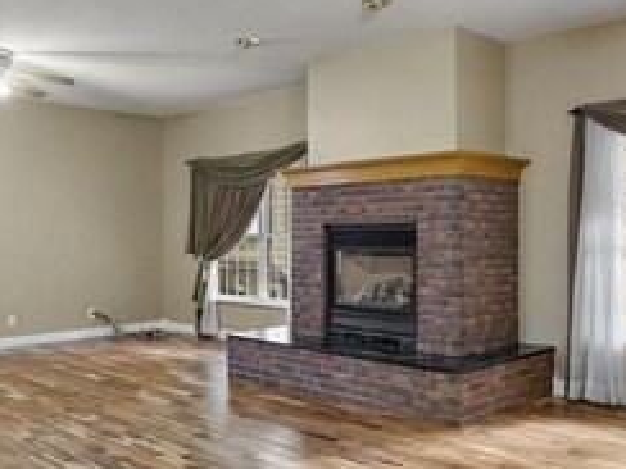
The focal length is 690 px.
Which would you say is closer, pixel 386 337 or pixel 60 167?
pixel 386 337

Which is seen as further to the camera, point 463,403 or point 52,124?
point 52,124

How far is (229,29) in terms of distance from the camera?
17.4ft

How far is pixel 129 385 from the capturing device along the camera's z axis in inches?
229

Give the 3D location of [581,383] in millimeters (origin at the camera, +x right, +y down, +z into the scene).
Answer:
(2015, 1111, 4969)

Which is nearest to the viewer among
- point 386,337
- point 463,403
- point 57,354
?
point 463,403

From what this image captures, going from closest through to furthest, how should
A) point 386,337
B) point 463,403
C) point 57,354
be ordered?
point 463,403
point 386,337
point 57,354

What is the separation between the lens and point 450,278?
497 centimetres

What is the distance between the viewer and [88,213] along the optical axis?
28.4 ft

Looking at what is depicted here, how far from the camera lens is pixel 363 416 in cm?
473

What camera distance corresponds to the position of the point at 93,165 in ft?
28.5

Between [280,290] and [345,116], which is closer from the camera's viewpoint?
[345,116]

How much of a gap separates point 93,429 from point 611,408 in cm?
356

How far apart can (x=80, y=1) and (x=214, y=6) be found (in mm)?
872

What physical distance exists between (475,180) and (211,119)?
4269mm

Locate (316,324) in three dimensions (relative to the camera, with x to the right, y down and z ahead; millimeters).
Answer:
(61, 789, 6011)

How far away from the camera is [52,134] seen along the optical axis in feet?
27.4

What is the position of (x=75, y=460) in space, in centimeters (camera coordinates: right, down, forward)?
(-131, 127, 395)

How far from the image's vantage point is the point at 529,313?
214 inches

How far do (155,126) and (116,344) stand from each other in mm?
2946

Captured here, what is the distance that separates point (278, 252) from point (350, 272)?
2095 mm

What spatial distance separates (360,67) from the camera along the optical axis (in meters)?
5.72

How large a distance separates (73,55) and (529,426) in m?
4.80
